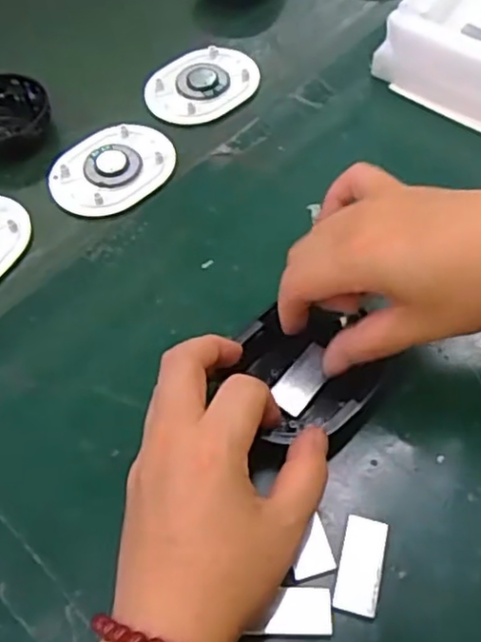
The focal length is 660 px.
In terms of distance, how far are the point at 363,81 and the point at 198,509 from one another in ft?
1.163

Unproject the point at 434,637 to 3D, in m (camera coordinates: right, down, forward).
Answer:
(0.085, 0.139, 0.291)

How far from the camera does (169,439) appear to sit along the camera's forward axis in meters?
0.278

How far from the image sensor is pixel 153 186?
1.471 ft

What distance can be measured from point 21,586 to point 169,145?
0.984 feet

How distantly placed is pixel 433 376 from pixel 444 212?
106mm

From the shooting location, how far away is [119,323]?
1.256 ft

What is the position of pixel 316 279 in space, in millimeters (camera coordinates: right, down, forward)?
(35, -20, 308)

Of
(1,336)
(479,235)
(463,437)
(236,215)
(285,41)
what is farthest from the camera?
(285,41)

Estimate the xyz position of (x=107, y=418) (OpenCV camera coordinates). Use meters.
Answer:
(-0.071, 0.052, 0.351)

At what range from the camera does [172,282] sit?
1.304 ft

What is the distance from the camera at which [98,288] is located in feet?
1.297

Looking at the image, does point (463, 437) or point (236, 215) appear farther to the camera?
point (236, 215)

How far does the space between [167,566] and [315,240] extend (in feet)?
0.538

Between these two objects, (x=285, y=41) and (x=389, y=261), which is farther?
(x=285, y=41)

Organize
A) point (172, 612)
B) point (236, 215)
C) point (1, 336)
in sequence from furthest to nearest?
point (236, 215) → point (1, 336) → point (172, 612)

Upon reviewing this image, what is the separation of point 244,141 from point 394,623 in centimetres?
31.2

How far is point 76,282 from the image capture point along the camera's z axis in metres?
0.398

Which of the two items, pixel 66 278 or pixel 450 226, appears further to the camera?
pixel 66 278

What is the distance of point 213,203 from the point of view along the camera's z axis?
16.99 inches

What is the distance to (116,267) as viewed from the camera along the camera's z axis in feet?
1.322

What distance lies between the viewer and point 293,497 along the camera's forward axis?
0.923 feet
